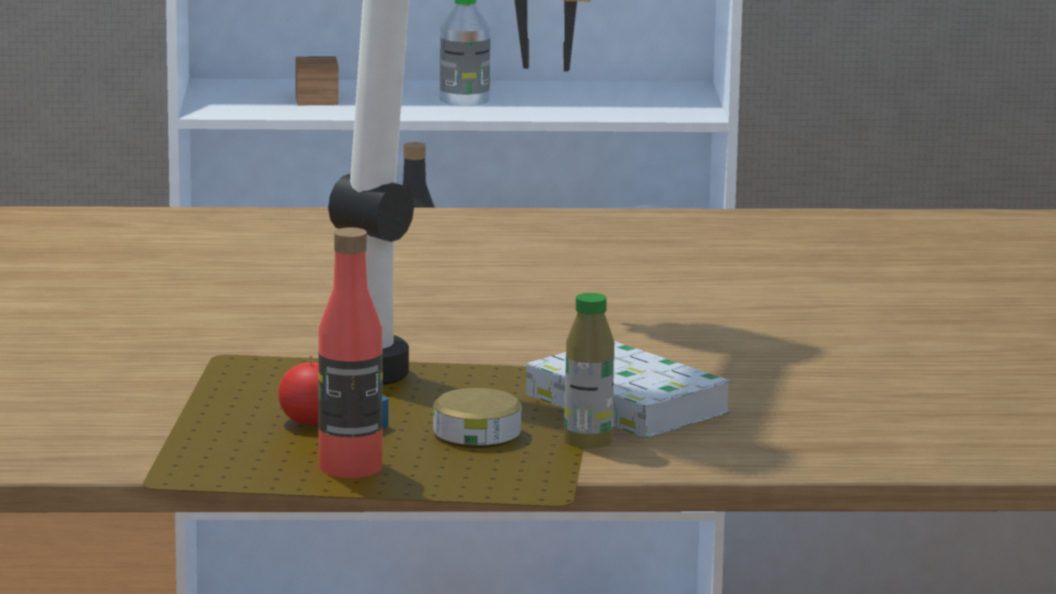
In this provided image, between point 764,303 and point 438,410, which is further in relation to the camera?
point 764,303

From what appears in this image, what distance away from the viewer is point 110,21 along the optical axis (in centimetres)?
619.4

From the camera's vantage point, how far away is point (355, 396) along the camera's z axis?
3.098 metres

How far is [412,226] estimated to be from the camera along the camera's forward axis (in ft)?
12.947

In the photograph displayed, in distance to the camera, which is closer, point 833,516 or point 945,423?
point 945,423

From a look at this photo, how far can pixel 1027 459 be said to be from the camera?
126.05 inches

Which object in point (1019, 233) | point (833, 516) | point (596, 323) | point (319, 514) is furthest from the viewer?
point (833, 516)

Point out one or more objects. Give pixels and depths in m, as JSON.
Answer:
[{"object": "book", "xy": [641, 390], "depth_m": 3.274}, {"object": "bottle", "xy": [350, 367], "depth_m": 3.089}]

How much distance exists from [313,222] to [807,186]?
2.506 meters

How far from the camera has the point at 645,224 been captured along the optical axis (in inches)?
156.22

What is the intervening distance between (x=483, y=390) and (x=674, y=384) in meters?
0.192

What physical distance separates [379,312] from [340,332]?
0.290 meters

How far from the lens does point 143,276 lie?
12.251 ft

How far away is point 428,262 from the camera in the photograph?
3803 millimetres

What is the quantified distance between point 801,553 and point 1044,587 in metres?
0.377

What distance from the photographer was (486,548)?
4.843 meters

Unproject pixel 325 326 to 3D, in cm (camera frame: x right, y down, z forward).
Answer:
(-18.8, 2.7, 309.2)

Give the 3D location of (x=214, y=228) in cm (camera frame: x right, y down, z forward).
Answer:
(-36.9, -8.0, 392.4)
